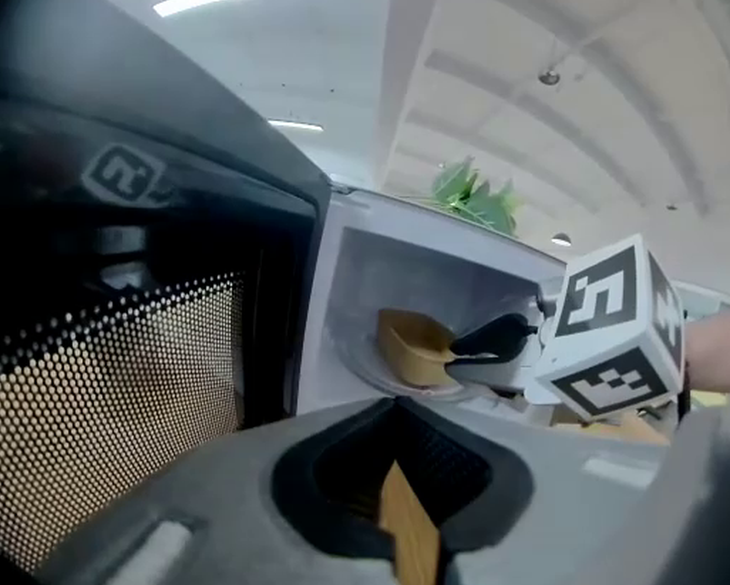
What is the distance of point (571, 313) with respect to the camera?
8.9 cm

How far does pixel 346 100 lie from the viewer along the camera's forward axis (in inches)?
125.03

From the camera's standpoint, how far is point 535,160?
3.064m

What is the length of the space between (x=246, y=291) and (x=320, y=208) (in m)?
0.066

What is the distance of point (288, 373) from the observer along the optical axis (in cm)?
15.7

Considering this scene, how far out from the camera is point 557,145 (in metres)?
2.400

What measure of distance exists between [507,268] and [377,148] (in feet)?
9.390

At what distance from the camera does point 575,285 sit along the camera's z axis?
0.096 metres

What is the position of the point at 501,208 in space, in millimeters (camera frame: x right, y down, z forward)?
(173, -110, 233)

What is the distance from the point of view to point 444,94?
8.118 ft

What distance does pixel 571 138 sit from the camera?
2.062 m

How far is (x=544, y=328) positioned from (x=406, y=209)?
0.466ft

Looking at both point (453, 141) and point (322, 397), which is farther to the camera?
point (453, 141)

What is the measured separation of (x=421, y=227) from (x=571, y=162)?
16.632ft

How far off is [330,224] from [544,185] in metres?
5.948

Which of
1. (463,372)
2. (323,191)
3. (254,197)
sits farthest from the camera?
(463,372)

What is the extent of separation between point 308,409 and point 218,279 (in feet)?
0.570

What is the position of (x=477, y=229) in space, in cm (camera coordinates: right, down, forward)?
(9.3, -5.3, 16.0)

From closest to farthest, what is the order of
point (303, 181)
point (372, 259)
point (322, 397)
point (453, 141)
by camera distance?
1. point (303, 181)
2. point (322, 397)
3. point (372, 259)
4. point (453, 141)

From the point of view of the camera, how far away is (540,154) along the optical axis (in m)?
2.845

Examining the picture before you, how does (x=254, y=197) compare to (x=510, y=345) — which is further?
(x=510, y=345)

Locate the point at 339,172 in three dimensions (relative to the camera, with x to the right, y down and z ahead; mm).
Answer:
(-610, -2624, 4414)

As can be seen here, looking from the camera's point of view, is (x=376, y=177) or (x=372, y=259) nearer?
(x=372, y=259)
